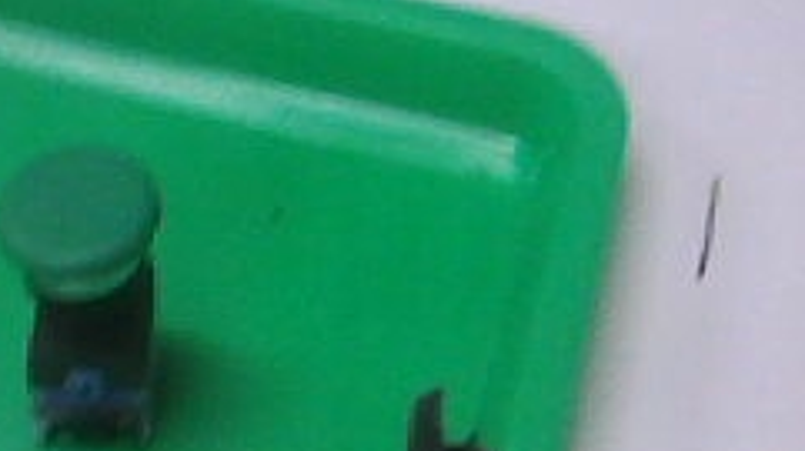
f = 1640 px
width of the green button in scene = 3.7 cm
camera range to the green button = 37.8 cm
